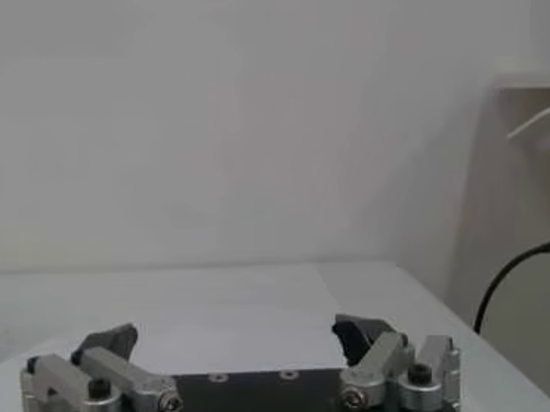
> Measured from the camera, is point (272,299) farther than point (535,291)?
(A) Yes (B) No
(B)
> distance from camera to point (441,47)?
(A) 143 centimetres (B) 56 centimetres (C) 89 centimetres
(B)
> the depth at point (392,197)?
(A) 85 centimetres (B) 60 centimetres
(B)
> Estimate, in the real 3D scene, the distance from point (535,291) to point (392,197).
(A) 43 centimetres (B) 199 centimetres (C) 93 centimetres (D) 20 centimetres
(D)
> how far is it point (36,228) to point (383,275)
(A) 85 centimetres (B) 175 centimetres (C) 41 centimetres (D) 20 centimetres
(C)
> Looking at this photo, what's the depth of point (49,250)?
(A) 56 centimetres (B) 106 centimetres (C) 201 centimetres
(A)
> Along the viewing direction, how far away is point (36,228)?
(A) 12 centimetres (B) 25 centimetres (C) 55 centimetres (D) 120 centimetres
(C)
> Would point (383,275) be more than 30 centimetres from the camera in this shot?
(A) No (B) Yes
(B)
